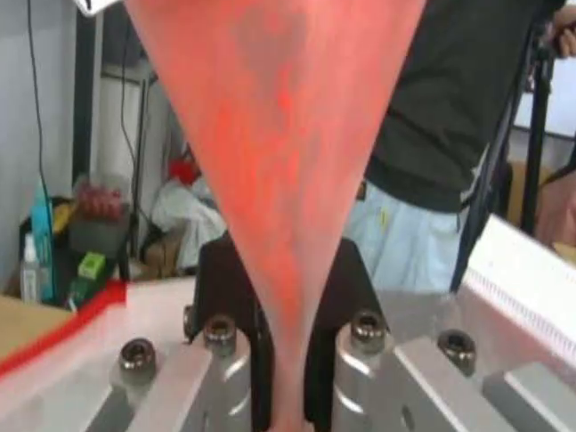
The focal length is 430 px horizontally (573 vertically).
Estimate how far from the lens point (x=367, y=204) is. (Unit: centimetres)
90.6 centimetres.
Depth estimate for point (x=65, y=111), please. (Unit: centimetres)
115.2 centimetres.
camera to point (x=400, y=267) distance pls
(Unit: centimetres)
93.3 centimetres.
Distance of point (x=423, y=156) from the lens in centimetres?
85.5 centimetres.
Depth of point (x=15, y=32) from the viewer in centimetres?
88.6 centimetres.
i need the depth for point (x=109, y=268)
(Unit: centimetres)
108.7 centimetres.
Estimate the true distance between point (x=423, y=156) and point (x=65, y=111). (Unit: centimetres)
94.4 centimetres.
